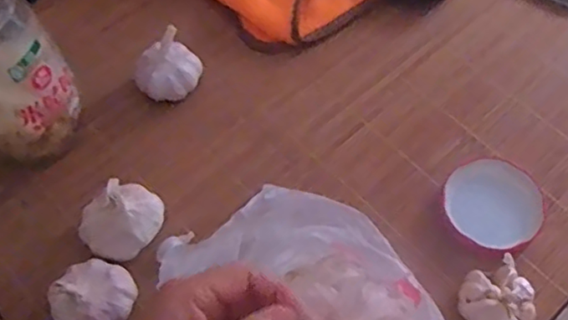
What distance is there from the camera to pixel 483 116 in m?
0.53

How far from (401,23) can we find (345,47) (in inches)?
2.53

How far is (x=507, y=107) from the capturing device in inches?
20.81

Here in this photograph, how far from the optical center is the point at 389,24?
588 mm

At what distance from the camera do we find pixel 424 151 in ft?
1.67

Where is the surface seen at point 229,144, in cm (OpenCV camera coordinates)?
(-4.6, -1.3, 52.6)

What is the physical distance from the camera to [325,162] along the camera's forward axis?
509 millimetres

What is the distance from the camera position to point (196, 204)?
1.635 ft

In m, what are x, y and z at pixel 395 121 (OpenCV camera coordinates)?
(0.101, -0.035, 0.527)

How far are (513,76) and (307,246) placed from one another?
0.28m

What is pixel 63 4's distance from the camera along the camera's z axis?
2.063 ft

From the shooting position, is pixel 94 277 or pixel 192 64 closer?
pixel 94 277

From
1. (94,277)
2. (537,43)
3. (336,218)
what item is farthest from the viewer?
(537,43)

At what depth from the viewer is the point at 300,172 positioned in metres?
0.50

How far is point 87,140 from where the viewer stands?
21.26 inches

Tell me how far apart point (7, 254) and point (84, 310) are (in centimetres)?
10.3

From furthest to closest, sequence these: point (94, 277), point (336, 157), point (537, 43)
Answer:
point (537, 43) > point (336, 157) > point (94, 277)

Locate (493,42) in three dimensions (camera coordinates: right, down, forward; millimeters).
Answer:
(207, -116, 572)

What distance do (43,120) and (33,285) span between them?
0.418 feet

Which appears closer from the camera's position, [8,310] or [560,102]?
[8,310]

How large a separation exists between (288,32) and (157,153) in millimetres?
168

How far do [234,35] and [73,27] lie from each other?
6.18 inches

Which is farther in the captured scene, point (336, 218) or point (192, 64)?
point (192, 64)
